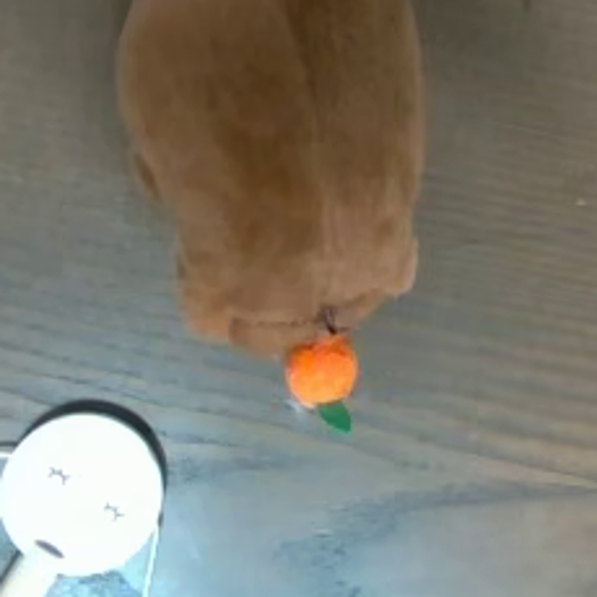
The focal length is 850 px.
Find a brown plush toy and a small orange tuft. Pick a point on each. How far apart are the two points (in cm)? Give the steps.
Brown plush toy: pixel (268, 58), depth ≈ 19.6 cm
Small orange tuft: pixel (325, 359), depth ≈ 23.4 cm
Offset in the image plane ≈ 7.6 cm
Depth offset = 23.4 - 19.6 = 3.8 cm
Total distance = sqrt(offset in the image plane^2 + depth offset^2) = sqrt(7.6^2 + 3.8^2) = 8.5 cm
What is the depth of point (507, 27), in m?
0.291
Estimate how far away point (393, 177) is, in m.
0.211
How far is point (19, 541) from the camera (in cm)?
26.3
